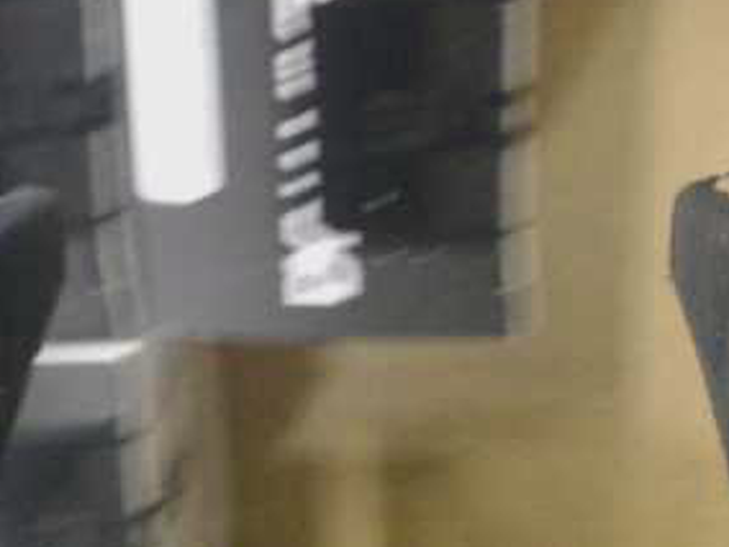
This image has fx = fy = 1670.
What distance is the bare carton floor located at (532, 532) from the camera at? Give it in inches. 10.8in.
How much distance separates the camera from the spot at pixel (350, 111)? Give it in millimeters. 192mm.
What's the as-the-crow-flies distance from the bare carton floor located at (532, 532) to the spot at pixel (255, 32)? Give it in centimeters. 11.8cm.
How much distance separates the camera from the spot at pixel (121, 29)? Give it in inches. 7.5in.
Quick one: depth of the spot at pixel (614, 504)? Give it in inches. 10.7in.
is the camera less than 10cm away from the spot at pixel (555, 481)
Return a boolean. False
